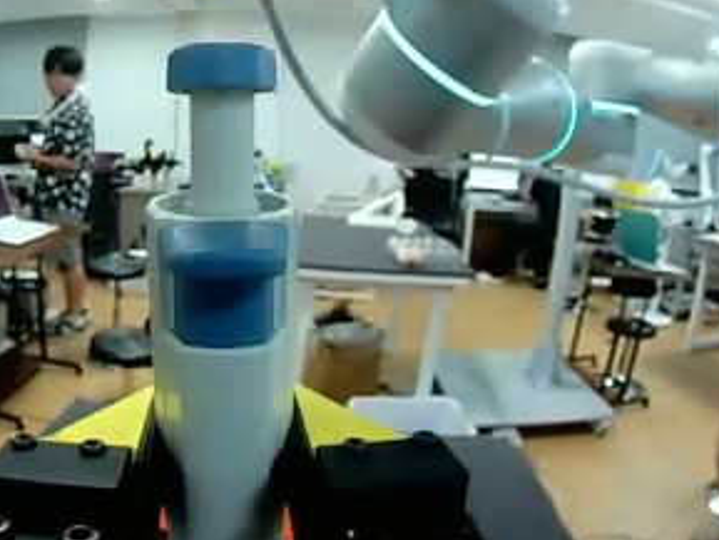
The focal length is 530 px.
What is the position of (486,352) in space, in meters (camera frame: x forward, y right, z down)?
(2.942, 0.734, 0.472)

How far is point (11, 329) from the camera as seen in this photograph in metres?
2.35

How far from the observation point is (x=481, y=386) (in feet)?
8.21

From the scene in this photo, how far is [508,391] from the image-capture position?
245.6 centimetres

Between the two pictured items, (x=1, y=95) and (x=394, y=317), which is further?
(x=1, y=95)

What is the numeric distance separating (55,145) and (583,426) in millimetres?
3027

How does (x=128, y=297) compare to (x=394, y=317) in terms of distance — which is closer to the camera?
(x=394, y=317)

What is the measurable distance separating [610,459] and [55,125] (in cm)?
316.0

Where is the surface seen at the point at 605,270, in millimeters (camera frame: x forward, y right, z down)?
(2463, 1251, 39)

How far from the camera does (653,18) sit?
4.12 m

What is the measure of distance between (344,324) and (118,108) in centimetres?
390.4

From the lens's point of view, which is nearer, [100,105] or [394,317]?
[394,317]

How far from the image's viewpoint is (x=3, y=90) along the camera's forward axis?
15.627ft

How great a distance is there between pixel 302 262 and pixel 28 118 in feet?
15.98

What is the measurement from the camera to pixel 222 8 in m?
4.81

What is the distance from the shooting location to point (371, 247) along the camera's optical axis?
2.20m

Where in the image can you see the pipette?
(227, 419)

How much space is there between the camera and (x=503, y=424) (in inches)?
85.47
